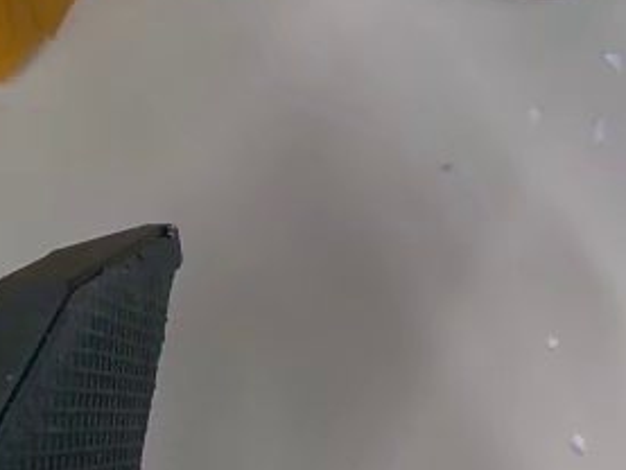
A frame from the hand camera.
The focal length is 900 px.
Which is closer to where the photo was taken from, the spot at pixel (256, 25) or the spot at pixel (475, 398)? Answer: the spot at pixel (475, 398)
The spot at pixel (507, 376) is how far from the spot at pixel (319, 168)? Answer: around 0.066 meters
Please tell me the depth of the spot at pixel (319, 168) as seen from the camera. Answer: around 0.216 meters
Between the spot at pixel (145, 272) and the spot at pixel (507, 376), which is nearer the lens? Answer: the spot at pixel (145, 272)
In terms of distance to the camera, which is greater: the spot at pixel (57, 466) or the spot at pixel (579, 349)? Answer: the spot at pixel (579, 349)
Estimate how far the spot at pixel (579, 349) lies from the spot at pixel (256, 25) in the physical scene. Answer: around 0.115 meters
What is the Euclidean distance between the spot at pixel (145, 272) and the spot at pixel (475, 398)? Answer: around 0.118 meters
